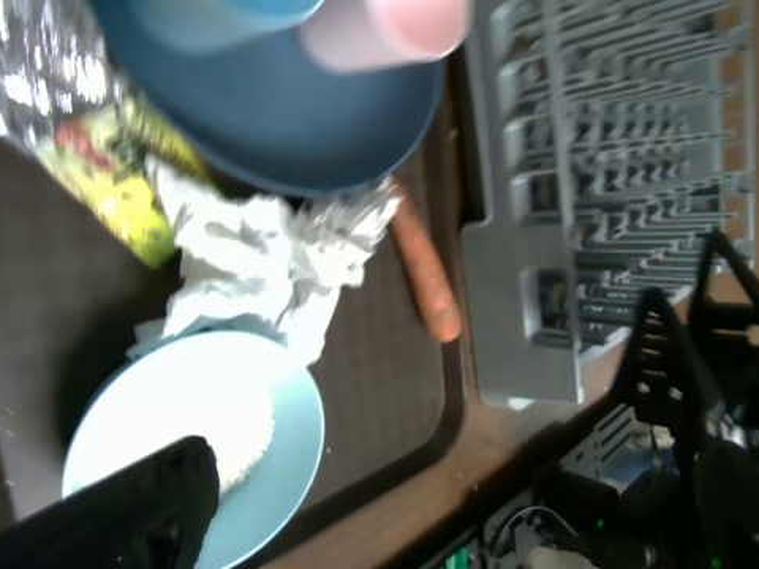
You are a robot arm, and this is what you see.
Which way across the photo must the blue plate at pixel (305, 131) be dragged so that it reaches the brown tray at pixel (52, 293)? Answer right or left.
Answer: left
gripper right or left of the bowl at pixel (211, 361)?
Answer: right
Starting from the blue plate at pixel (305, 131), which way in the image do you go to reach the bowl at pixel (211, 361): up or down?
Answer: down
